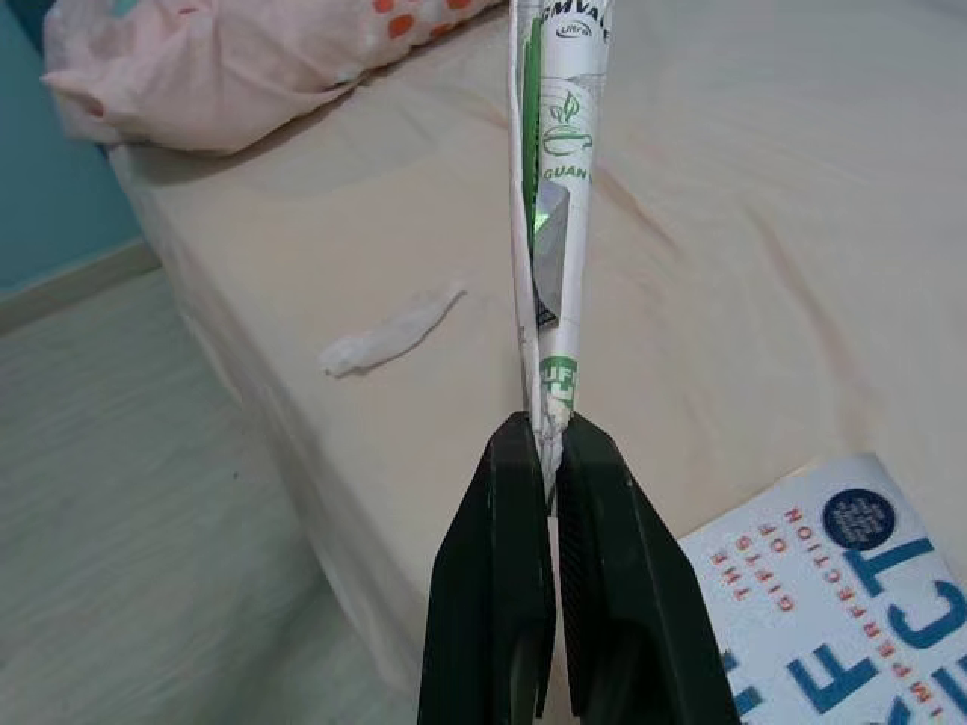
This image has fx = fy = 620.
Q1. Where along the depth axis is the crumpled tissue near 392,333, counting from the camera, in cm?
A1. About 48.0 centimeters

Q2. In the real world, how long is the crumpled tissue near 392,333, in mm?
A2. About 107 millimeters

